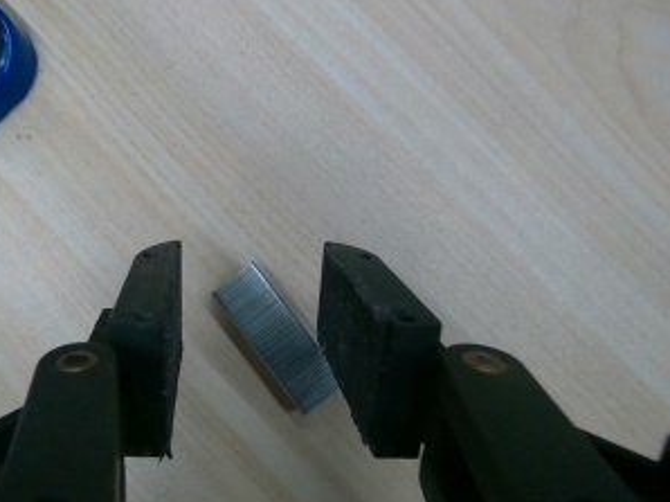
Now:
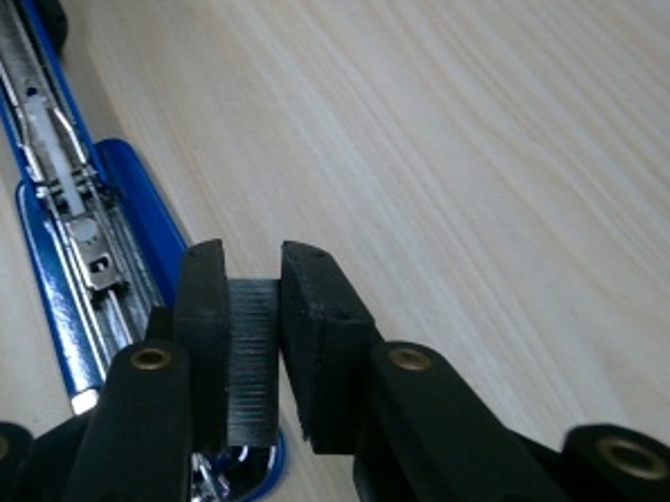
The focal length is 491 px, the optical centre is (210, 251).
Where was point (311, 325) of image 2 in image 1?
on the gripper
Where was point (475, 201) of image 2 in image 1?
out of view
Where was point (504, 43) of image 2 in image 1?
out of view
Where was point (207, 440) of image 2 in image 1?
on the gripper
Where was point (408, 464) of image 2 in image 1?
on the gripper
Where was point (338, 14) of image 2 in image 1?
out of view
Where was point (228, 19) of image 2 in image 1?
out of view
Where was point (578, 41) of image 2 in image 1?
out of view
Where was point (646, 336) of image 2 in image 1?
out of view
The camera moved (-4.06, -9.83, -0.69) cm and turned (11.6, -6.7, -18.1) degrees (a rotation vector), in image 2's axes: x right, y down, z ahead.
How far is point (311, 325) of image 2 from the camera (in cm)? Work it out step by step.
Match in image 1: it moves with the camera, so can't triangulate
Estimated depth ≈ 7.6 cm
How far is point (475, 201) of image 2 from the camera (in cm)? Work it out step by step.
Match in image 1: out of view, so can't triangulate
Estimated depth ≈ 17.5 cm
